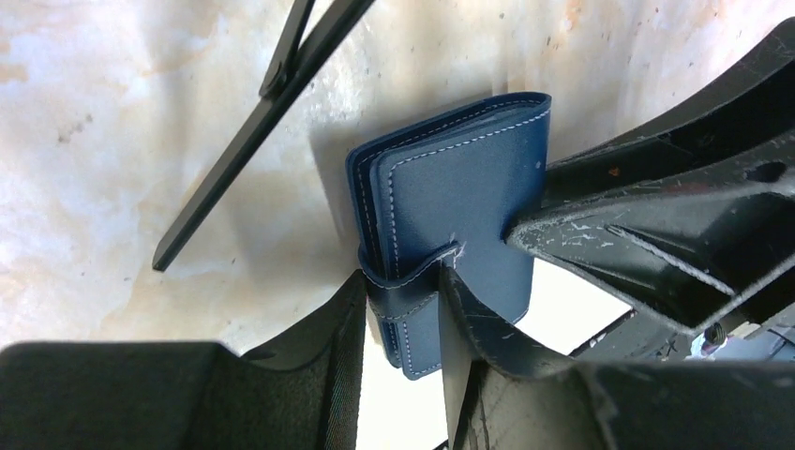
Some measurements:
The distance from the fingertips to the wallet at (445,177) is 4 cm.
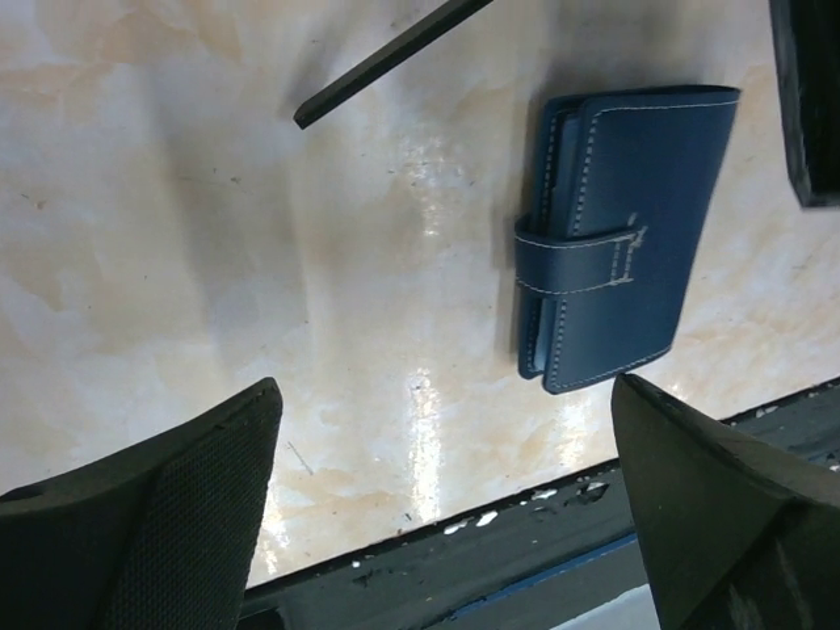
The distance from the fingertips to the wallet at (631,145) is 9 cm.
